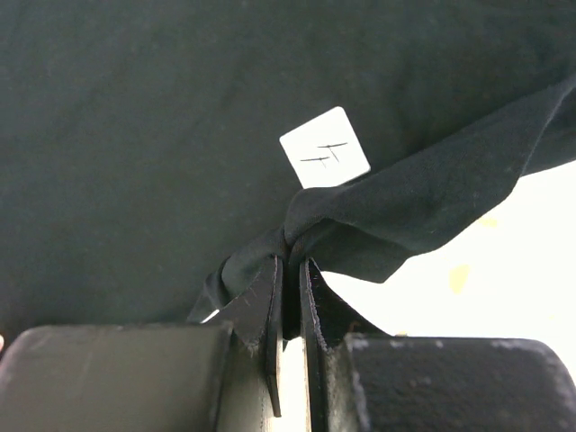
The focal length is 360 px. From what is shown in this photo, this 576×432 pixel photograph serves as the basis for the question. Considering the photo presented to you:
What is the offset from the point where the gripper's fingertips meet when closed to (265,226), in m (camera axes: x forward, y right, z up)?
(0.134, -0.022, 0.014)

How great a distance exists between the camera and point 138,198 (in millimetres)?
308

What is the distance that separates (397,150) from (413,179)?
0.168 feet

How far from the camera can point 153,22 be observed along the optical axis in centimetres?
25.4

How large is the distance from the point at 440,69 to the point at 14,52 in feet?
1.11

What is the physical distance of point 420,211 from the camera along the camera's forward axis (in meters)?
0.20

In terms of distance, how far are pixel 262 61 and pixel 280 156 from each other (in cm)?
6.6

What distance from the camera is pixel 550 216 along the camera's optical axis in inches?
8.92

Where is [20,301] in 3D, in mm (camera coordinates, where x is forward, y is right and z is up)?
(398, -313, -90)

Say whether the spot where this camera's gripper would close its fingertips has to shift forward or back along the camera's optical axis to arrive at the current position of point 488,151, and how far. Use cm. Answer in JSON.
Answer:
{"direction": "forward", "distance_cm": 3.7}

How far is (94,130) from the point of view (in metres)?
0.30

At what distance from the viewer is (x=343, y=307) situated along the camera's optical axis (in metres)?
0.09

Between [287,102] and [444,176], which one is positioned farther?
[287,102]

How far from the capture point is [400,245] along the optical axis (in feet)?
0.69

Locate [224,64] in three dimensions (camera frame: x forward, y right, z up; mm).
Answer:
(251, -50, 112)

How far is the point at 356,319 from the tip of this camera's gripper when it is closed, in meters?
0.07

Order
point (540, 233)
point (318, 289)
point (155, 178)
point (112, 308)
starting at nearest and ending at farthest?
point (318, 289), point (540, 233), point (155, 178), point (112, 308)

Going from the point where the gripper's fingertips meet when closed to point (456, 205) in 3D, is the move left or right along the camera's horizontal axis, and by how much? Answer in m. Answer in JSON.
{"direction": "right", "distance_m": 0.092}

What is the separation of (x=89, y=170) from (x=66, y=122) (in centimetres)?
4.4

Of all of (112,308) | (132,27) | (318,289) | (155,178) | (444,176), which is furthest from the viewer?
(112,308)

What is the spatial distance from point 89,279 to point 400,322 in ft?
0.99

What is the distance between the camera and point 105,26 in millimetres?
265

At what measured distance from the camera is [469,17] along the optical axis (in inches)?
8.04

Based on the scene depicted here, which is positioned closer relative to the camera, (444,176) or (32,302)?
(444,176)

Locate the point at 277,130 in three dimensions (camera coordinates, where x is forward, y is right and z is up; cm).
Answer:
(25.6, -1.3, 6.6)

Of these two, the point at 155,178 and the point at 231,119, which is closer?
the point at 231,119

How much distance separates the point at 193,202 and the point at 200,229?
0.02 metres
